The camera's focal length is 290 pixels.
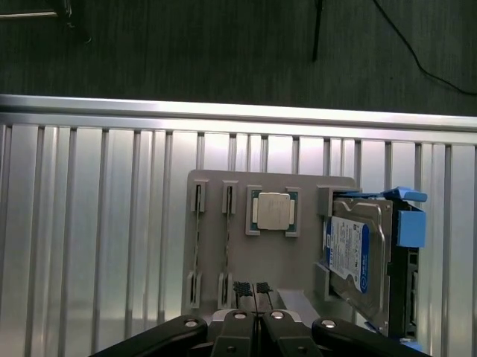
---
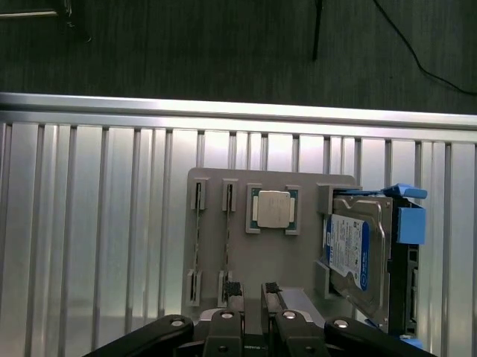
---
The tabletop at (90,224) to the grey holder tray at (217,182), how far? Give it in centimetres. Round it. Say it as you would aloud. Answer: seventeen centimetres
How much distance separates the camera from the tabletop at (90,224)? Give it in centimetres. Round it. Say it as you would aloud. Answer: thirty-six centimetres
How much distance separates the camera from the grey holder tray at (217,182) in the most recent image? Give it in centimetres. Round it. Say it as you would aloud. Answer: thirty-six centimetres
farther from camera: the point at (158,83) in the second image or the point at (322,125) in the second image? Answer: the point at (158,83) in the second image
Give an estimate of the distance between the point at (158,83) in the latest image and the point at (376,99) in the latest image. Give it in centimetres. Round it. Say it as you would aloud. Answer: ninety-two centimetres
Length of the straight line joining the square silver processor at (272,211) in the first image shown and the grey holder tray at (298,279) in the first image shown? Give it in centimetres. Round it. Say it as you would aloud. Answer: nine centimetres
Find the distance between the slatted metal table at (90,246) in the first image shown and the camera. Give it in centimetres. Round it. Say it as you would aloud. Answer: thirty-six centimetres
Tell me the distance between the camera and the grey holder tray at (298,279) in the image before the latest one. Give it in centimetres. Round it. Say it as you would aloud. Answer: thirty-six centimetres
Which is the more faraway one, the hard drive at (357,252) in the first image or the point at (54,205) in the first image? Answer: the point at (54,205) in the first image
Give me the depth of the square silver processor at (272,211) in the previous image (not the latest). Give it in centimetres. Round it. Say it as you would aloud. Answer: thirty-five centimetres
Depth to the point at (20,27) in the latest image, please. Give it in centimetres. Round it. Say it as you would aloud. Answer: one hundred twenty centimetres
